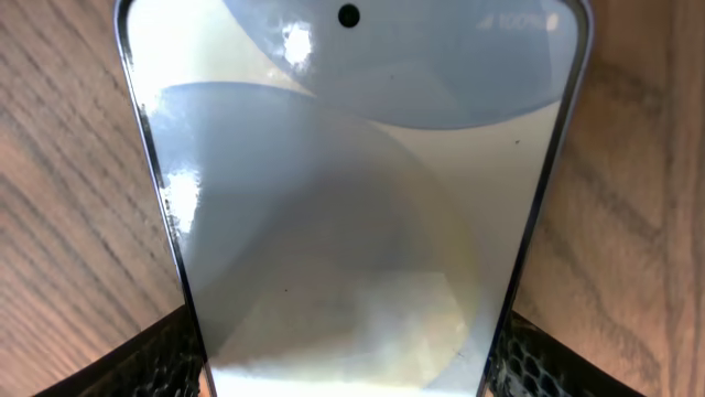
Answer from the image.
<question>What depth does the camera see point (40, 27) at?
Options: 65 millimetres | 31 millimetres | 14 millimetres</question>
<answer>65 millimetres</answer>
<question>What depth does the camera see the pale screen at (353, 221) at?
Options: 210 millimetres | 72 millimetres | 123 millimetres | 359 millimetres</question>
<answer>72 millimetres</answer>
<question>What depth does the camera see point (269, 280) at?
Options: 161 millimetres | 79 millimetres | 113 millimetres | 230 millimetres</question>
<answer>79 millimetres</answer>
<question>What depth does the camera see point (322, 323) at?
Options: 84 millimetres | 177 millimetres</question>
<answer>84 millimetres</answer>
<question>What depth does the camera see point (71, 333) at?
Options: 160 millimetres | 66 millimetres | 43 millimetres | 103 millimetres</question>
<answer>103 millimetres</answer>
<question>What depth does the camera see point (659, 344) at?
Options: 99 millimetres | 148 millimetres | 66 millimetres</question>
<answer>99 millimetres</answer>
